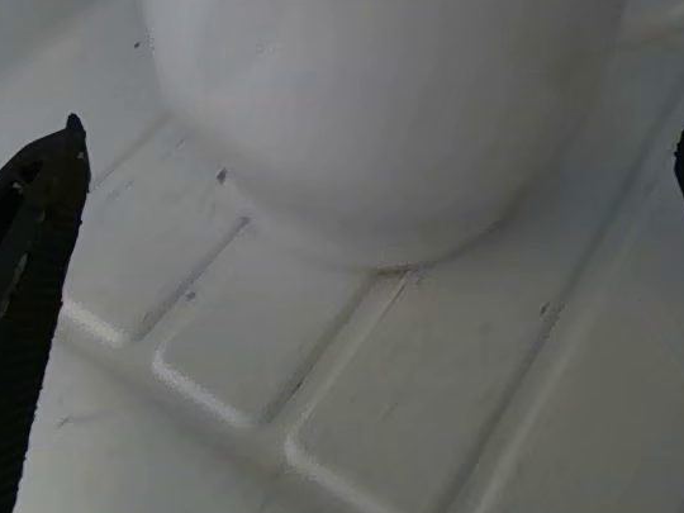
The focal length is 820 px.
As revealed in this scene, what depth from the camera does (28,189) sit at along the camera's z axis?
0.336ft

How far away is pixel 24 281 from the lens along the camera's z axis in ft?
0.306

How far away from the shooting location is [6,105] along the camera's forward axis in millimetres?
242

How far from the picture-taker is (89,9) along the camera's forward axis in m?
0.255

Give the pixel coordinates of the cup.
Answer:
(393, 1)
